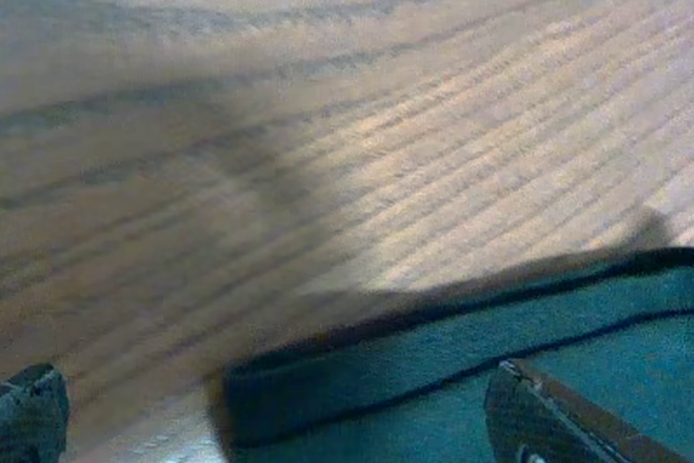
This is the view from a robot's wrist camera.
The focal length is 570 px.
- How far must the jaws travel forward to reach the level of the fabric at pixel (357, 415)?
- approximately 1.9cm
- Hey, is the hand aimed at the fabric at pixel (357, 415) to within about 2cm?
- no
